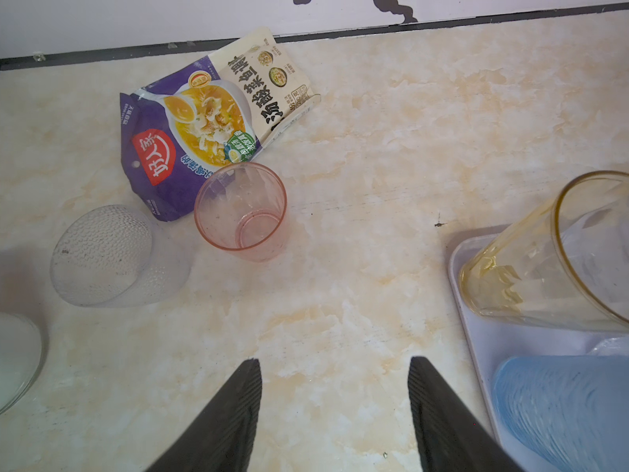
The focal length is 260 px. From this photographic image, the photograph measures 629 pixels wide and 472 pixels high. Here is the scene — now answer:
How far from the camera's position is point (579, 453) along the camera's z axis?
14.2 centimetres

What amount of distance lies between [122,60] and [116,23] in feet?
0.167

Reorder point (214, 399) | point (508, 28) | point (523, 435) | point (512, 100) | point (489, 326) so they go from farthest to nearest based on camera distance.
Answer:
point (508, 28), point (512, 100), point (489, 326), point (523, 435), point (214, 399)

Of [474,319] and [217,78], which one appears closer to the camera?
[474,319]

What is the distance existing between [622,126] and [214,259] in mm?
528

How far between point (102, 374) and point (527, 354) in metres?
0.389

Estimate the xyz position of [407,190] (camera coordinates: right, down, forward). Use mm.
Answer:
(108, -50, 297)

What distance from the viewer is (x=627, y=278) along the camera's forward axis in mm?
154

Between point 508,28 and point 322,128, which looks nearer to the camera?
point 322,128

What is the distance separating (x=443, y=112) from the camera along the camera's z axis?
0.328 m

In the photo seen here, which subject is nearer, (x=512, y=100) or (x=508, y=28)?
(x=512, y=100)

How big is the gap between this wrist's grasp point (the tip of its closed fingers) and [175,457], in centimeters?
5.0

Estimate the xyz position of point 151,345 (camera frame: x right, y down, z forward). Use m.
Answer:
(-0.150, 0.094, 0.263)

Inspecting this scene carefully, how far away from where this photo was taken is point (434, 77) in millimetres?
347

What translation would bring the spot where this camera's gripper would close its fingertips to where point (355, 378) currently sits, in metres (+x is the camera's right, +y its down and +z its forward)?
(0.033, 0.073, 0.147)

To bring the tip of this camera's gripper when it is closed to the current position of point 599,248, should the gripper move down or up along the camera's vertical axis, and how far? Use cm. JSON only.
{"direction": "up", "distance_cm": 3.8}

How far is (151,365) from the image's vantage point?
0.843 ft

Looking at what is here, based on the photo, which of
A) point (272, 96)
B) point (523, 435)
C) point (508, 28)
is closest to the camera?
point (523, 435)

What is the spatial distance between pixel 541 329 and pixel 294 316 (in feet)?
0.781

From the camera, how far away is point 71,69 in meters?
0.377

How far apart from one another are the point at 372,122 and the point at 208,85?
0.217m

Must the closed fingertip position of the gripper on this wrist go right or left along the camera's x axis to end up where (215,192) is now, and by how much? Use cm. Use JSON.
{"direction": "left", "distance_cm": 9.2}

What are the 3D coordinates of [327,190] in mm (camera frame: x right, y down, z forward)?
(17, -50, 302)

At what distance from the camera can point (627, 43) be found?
35.2cm

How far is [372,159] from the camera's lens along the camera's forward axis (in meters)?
0.312

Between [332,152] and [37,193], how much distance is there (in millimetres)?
337

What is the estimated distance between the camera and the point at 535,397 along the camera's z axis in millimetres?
178
